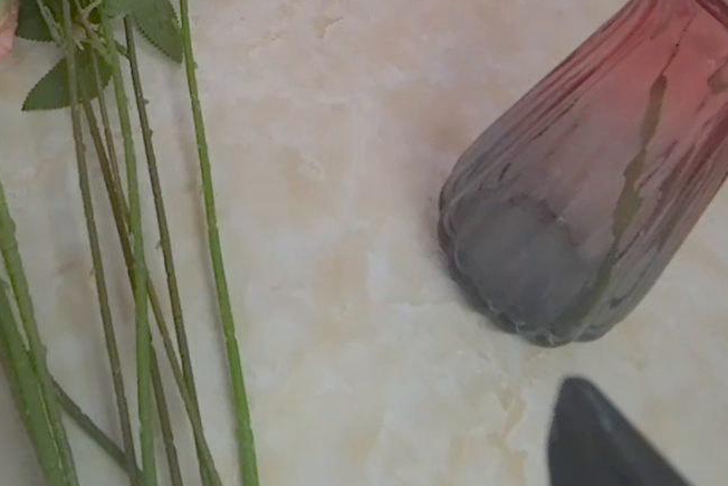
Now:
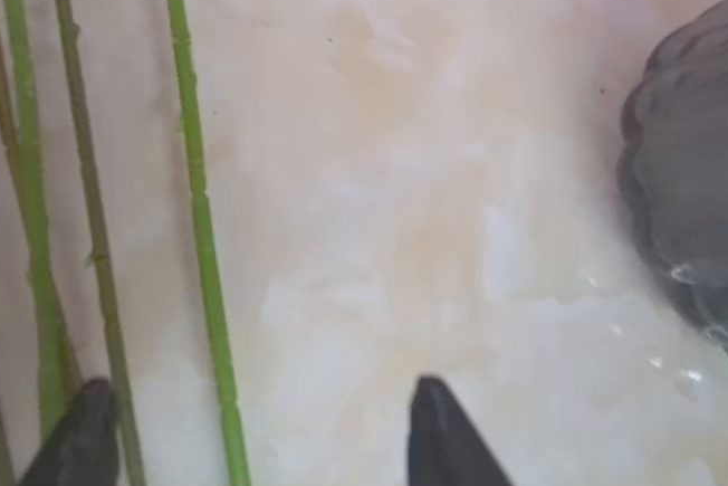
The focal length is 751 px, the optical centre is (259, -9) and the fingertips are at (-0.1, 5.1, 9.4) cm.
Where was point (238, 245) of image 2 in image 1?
[233, 262]
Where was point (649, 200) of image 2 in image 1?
[457, 252]
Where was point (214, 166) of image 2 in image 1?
[220, 219]
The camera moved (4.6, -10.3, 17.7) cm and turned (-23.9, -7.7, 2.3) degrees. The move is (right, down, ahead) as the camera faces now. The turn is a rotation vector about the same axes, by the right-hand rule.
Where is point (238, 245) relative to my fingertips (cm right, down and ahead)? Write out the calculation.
Same point in image 1: (233, 262)
Lens distortion: small
Corrected for the turn = (233, 262) rotated by (23.9, 7.7, -2.3) degrees = (338, -63)
Shift in y = -63 - 245 = -308 px
Pixels from centre = -63 - (-9) = -54 px
Depth = (focal length · move down - pixels from centre · move ahead) / shift = (751 · (-10.3) - (-54) · 17.7) / (-308) = (-7735.3 - (-955.8)) / (-308) = -6779.5 / (-308) = 22.0 cm
Right of the camera ≈ -0.6 cm
Down from the camera ≈ 7.0 cm
Offset = (right, down, depth) - fingertips = (-0.6, 7.0, 22.0) - (-0.1, 5.1, 9.4) = (-0.5, 1.9, 12.6) cm
Between the fingers? no
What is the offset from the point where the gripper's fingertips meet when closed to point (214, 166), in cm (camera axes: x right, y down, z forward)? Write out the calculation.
Same point in image 1: (220, 219)
Lens distortion: small
Corrected for the turn = (220, 219) rotated by (23.9, 7.7, -2.3) degrees = (325, -102)
Shift in y = -102 - 166 = -268 px
Pixels from centre = -102 - (-9) = -93 px
Depth = (focal length · move down - pixels from centre · move ahead) / shift = (751 · (-10.3) - (-93) · 17.7) / (-268) = (-7735.3 - (-1646.1)) / (-268) = -6089.2 / (-268) = 22.7 cm
Right of the camera ≈ -1.3 cm
Down from the camera ≈ 5.0 cm
Offset = (right, down, depth) - fingertips = (-1.3, 5.0, 22.7) - (-0.1, 5.1, 9.4) = (-1.2, -0.1, 13.3) cm
Between the fingers? no
